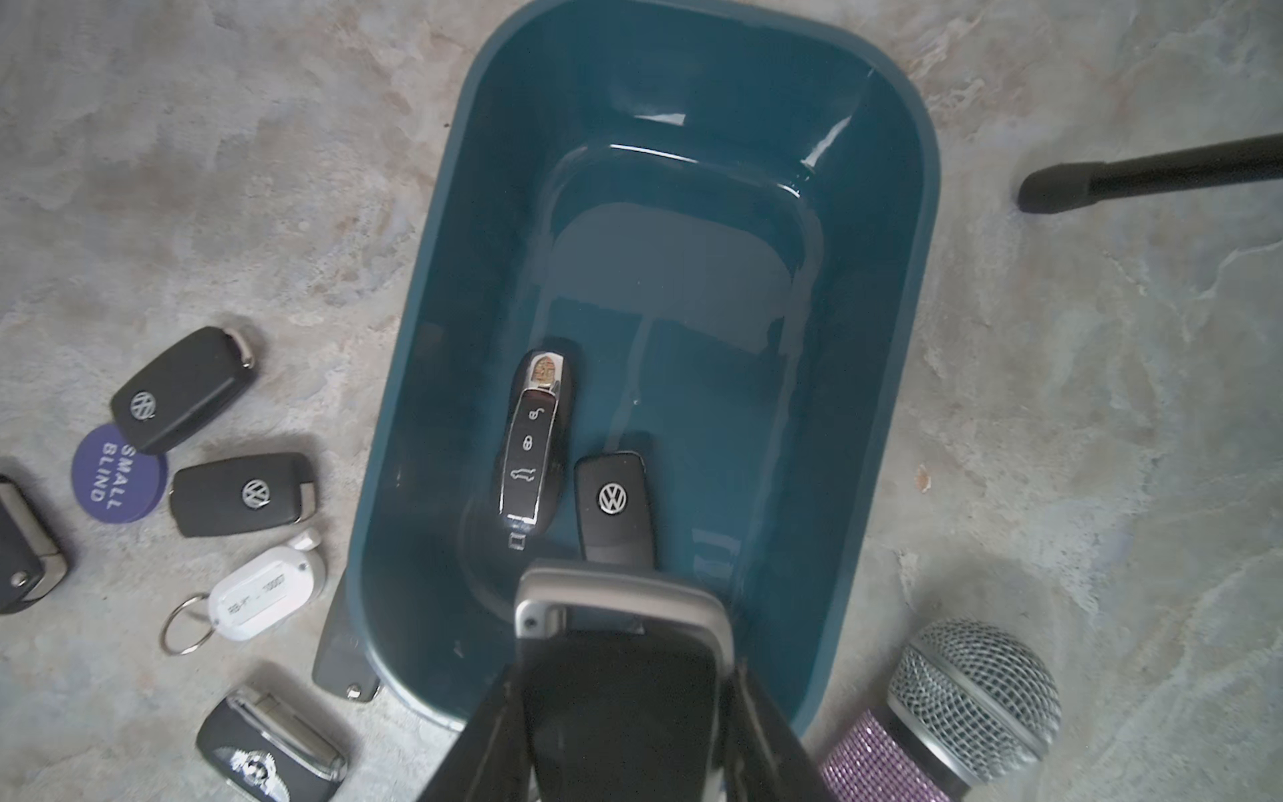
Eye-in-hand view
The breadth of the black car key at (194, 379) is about 3.8 cm.
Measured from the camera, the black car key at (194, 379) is 22.0 cm away.
